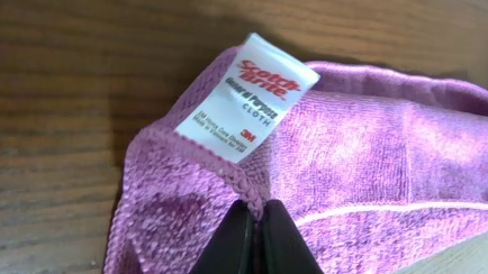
**Which way along the image's horizontal axis does the cloth located at (395, 160) need to go to meet the white tag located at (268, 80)? Pick left or right.
(A) right (B) left**
B

**The white tag is the goal; which way does the cloth located at (395, 160) move relative to the camera: farther or closer?
(A) closer (B) farther**
A

**Is the white tag less than 53 mm in width?
(A) Yes (B) No**
A

**Tell me whether the white tag needs to go down or up in the image to reach the cloth located at (395, 160).
(A) up (B) down**
B

